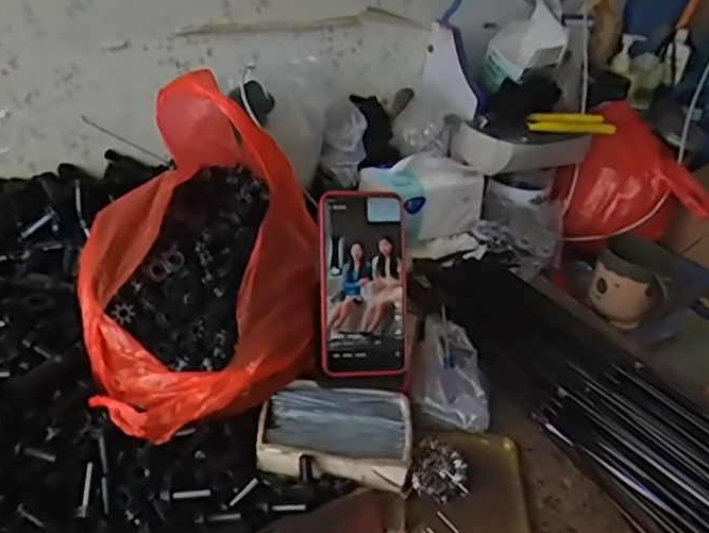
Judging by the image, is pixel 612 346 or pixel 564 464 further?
pixel 612 346

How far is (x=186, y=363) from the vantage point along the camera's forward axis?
0.525 meters

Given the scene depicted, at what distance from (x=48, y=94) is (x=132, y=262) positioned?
0.309m

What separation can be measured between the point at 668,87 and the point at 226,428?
1067 millimetres

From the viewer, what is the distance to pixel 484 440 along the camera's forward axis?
0.607 meters

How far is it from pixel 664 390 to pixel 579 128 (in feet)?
1.420

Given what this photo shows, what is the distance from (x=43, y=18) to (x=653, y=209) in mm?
830

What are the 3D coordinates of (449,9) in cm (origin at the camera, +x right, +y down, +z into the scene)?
(14.5, -39.6, 98.4)

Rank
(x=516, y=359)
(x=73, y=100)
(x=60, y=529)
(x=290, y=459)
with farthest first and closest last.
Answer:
(x=73, y=100), (x=516, y=359), (x=290, y=459), (x=60, y=529)

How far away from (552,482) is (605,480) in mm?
47

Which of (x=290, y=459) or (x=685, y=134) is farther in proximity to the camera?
(x=685, y=134)

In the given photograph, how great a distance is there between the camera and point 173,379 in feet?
1.689

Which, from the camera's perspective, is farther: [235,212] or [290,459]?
[235,212]

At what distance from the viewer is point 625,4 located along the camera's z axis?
122.0 cm

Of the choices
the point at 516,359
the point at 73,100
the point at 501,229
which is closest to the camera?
the point at 516,359

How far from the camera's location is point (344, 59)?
919 mm

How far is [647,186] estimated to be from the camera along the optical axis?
0.935 m

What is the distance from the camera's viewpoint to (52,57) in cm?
71.5

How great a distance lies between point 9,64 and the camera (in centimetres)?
69.7

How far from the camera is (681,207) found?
0.934 metres

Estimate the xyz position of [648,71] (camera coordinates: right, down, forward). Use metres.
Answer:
(0.544, -0.360, 1.187)

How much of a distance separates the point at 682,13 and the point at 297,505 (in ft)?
3.910

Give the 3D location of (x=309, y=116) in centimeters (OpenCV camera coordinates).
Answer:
(-5.7, -19.1, 81.7)
